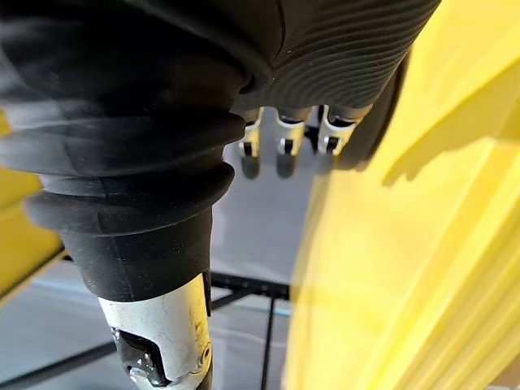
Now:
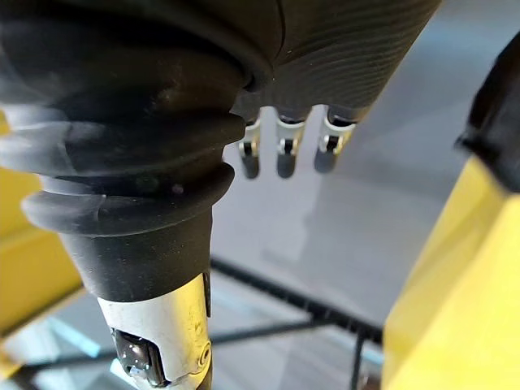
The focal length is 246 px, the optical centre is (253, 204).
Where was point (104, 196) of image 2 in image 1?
on the gripper
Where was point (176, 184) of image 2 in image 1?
on the gripper
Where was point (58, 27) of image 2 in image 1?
on the gripper
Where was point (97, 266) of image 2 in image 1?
on the gripper
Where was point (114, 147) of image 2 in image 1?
on the gripper
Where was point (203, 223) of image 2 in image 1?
on the gripper
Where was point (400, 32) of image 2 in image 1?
on the gripper
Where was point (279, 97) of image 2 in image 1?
on the gripper
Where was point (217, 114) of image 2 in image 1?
on the gripper
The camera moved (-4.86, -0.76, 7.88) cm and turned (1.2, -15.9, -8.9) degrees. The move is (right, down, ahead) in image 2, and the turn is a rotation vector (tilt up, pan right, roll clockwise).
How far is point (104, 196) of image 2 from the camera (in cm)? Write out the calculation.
Same point in image 1: it moves with the camera, so can't triangulate
Estimated depth ~ 5.8 cm
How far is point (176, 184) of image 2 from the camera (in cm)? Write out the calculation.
Same point in image 1: it moves with the camera, so can't triangulate
Estimated depth ~ 6.3 cm
